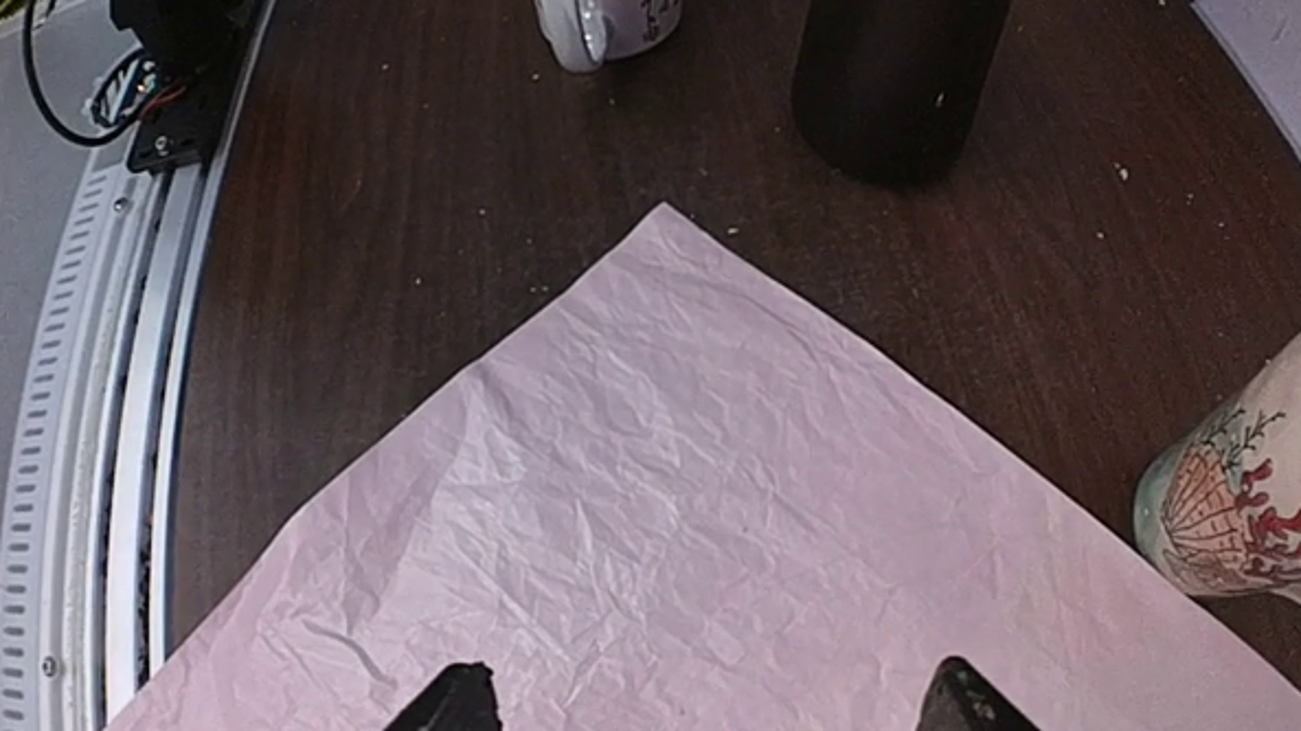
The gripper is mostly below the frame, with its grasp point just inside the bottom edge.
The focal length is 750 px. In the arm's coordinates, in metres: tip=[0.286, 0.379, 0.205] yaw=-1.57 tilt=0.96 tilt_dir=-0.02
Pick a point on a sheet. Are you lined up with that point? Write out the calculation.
Sheet: pixel (705, 508)
Spot straight below the gripper: (689, 709)
Offset right in the image ≈ 0.007 m
Offset up in the image ≈ 0.080 m
Image right, in the arm's axes = (cos(yaw), sin(yaw)) = (cos(-1.57), sin(-1.57)) = (0.001, -1.000)
Image up, in the arm's axes = (-sin(yaw), cos(yaw)) = (1.000, 0.001)
Move = offset right × image right + offset up × image up = 0.007 × (0.001, -1.000) + 0.080 × (1.000, 0.001) = (0.080, -0.007) m
New position = tip + move = (0.286, 0.379) + (0.080, -0.007) = (0.366, 0.372) m
Length of the move = √(0.080² + (-0.007)²) = 0.080 m
Lined up (within 0.02 m)? 0.080 ≥ 0.02, so no
